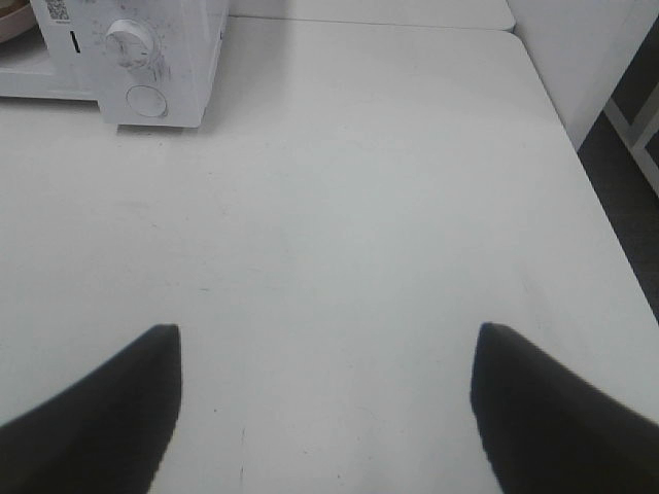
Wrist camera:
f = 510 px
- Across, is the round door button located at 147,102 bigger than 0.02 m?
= Yes
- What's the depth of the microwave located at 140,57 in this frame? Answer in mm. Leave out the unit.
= 428
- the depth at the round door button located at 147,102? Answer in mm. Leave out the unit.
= 482
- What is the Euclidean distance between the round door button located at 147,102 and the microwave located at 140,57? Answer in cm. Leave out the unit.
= 6.1
